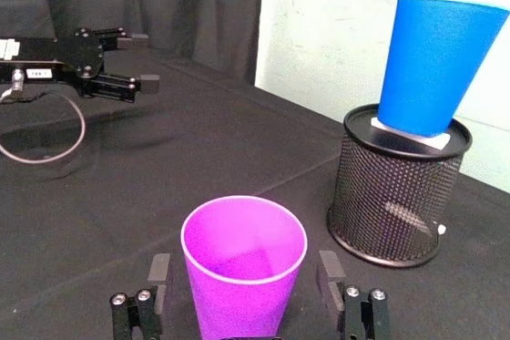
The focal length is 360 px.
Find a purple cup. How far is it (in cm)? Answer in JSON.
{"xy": [243, 242], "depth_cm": 21.8}
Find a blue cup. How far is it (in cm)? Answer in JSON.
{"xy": [442, 39], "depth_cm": 20.8}
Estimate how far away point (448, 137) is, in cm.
24.2
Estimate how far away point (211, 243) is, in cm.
21.2
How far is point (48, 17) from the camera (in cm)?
71.3
